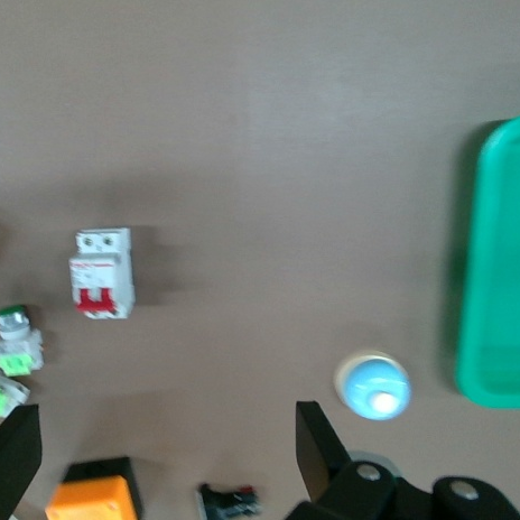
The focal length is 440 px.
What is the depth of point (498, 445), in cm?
44.2
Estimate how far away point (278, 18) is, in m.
0.36
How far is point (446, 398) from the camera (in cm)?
43.3
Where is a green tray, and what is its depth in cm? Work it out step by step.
Pixel: (505, 324)
Edges: (504, 123), (504, 407)
Size in the image = 407 - 123 = 284 px
True size ≈ 25.6 cm
Distance from the camera = focal length × true size / size in the image = 440 × 25.6 / 284 = 39.7 cm
